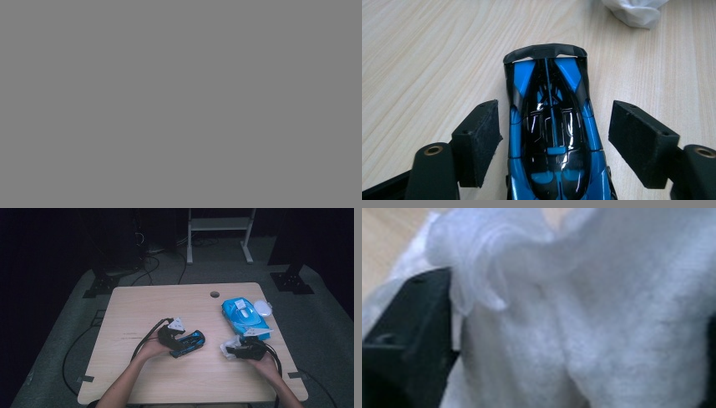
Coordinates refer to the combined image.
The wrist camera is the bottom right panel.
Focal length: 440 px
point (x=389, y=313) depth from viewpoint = 0.080 meters
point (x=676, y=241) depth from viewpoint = 0.087 meters
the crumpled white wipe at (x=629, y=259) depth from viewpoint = 0.089 meters
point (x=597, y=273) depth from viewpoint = 0.090 meters
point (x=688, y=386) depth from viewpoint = 0.085 meters
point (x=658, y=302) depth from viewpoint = 0.084 meters
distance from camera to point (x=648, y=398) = 0.084 meters
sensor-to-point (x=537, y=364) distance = 0.088 meters
